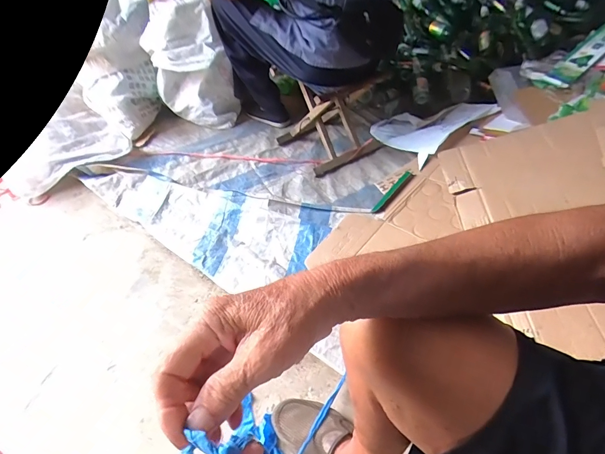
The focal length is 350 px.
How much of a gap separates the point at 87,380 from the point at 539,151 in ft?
4.482

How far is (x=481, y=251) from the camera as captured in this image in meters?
0.266

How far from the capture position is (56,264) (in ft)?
3.816

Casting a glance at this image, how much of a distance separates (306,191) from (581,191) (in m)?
0.815

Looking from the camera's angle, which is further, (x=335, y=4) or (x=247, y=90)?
(x=247, y=90)

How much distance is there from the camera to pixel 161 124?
1743mm

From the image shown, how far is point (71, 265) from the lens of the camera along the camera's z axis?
1.146 meters

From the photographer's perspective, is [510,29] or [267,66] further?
[510,29]

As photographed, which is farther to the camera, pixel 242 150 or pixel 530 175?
pixel 242 150

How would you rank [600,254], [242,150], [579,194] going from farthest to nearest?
[242,150], [579,194], [600,254]

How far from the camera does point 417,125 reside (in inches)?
56.81

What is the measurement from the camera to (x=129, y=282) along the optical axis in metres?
1.059

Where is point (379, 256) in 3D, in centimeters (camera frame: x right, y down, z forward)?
(6.0, 2.3, 27.1)

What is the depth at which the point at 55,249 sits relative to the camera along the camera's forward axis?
3.988 ft

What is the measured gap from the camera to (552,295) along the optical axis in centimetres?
28.2

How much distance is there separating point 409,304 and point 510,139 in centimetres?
107.9

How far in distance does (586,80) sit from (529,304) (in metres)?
1.293

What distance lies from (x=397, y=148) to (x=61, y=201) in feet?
4.313

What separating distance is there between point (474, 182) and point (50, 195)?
1555 mm

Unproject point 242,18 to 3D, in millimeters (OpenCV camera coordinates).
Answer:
(-215, -750, 1302)

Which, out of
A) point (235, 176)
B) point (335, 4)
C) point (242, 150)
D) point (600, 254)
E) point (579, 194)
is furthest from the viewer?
point (242, 150)

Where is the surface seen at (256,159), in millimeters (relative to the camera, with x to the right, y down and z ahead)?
(-184, -272, 1450)

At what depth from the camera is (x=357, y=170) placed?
1.319m
